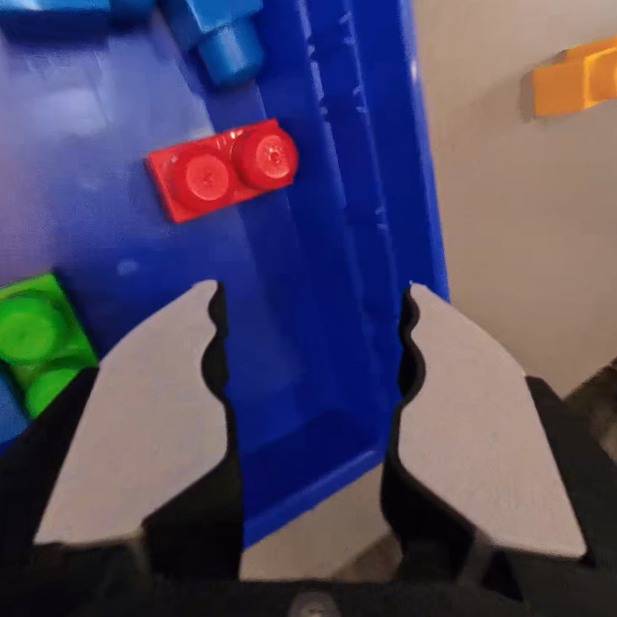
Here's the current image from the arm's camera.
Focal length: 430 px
**So how far away from us is the spot at pixel column 103, row 328 in this picture? Answer in cm. A rough figure will do. Tell me briefly.**
22 centimetres, roughly.

**Determine whether the spot at pixel column 548, row 551 is positioned at a distance of less than 8 centimetres from the camera. Yes or no?**
Yes.

**What's the difference between how far the spot at pixel column 276, row 93 is and how far the spot at pixel column 423, row 143 is from the camera? Answer in cm. A rough figure will do. Tell me briefly.**
5 centimetres farther.

**Tell me the distance from the viewpoint to the spot at pixel column 447, row 550. Answer in cm. A rough figure will do. Tell me briefly.**
About 7 centimetres.

**Distance, the spot at pixel column 423, row 143 to the spot at pixel column 526, row 413? Answer in cm. A rough figure will do. Answer in a sentence.**
They're about 11 centimetres apart.

**How far from the camera would you say the spot at pixel column 5, row 470 is? Answer in cm. A rough figure will do. Tell me briefly.**
About 7 centimetres from the camera.

**The spot at pixel column 526, row 413 — depth? Answer in cm. A rough figure will do. Tell me briefly.**
Roughly 8 centimetres from the viewpoint.

